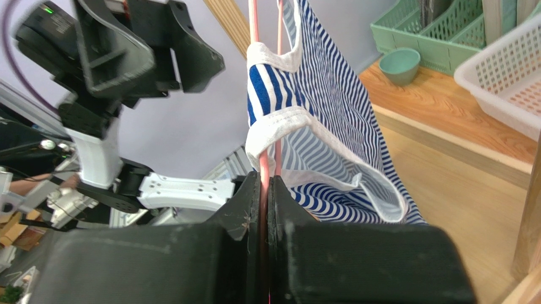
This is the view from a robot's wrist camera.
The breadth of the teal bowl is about 8.9 centimeters.
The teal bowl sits 67.9 centimeters from the camera.
